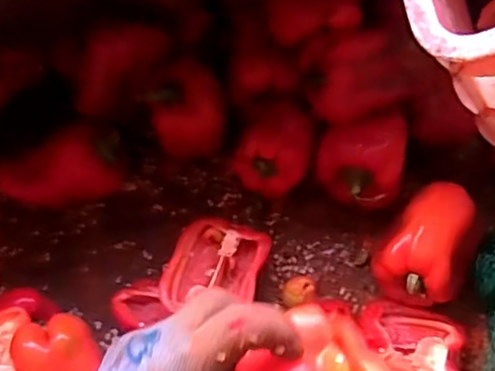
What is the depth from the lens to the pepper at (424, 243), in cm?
54.8
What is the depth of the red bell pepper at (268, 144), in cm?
57.6
